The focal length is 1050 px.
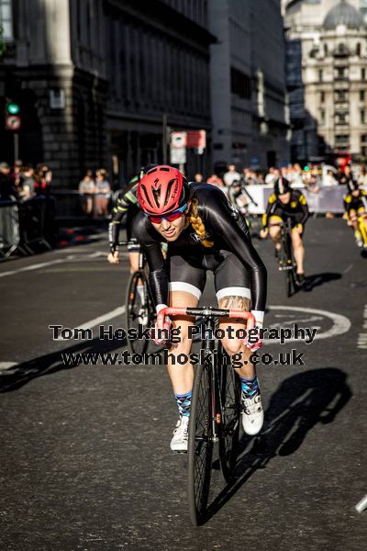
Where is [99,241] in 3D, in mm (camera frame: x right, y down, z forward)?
(-2106, -863, 26453)

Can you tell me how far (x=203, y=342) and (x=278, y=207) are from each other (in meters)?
9.72

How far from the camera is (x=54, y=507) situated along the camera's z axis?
518cm

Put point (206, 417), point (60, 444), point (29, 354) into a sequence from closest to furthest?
point (206, 417) < point (60, 444) < point (29, 354)

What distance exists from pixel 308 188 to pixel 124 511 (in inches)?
1412

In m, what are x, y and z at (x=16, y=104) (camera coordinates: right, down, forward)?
(-4.28, -4.37, 26.95)

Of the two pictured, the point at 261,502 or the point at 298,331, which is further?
the point at 298,331

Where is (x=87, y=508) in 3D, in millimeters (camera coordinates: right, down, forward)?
(-469, 1137, 5156)

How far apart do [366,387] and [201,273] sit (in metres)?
2.61

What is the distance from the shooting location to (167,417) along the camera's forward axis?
23.0 ft

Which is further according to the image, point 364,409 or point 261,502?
point 364,409

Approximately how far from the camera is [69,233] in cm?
3036

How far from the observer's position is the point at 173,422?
6844 millimetres

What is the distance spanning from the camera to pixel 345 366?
870cm

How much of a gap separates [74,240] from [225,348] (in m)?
21.9

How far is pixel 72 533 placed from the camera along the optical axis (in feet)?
15.8

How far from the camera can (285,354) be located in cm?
949

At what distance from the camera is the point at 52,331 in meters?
11.1

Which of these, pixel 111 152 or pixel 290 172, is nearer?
pixel 290 172

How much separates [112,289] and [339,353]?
606cm

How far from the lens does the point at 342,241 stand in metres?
25.4

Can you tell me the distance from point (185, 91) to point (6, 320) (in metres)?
65.4

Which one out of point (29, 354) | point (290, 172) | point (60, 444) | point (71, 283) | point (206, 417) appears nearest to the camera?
point (206, 417)
